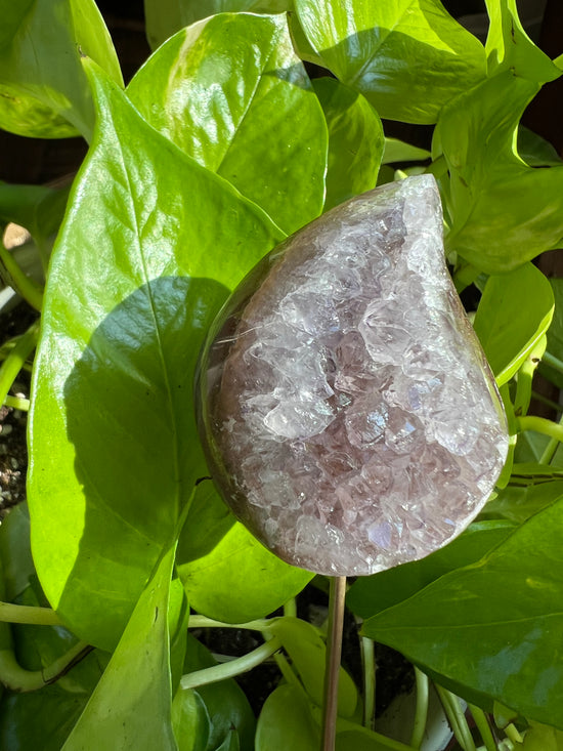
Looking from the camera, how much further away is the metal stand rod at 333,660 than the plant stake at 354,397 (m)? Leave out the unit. 0.03
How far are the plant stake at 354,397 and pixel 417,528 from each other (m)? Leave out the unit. 0.02
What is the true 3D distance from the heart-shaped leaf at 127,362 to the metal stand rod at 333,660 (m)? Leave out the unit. 0.06
